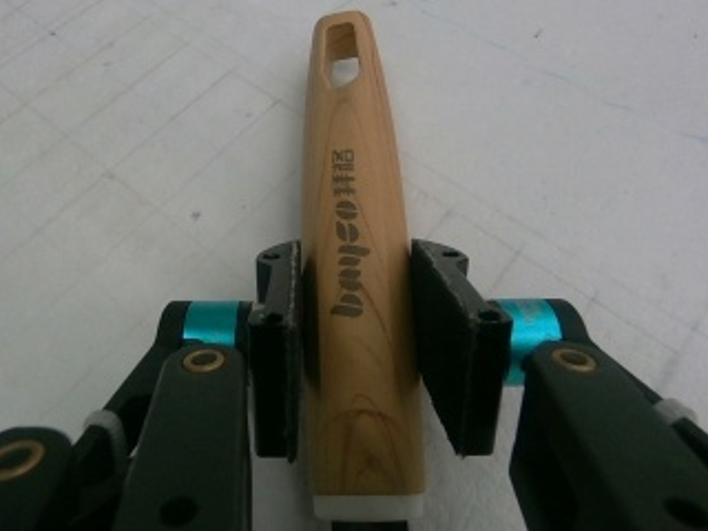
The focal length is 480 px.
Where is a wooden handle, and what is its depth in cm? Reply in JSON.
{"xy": [359, 266], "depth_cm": 8.6}
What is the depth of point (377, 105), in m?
0.10
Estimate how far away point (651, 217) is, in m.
0.12
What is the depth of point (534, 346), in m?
0.07
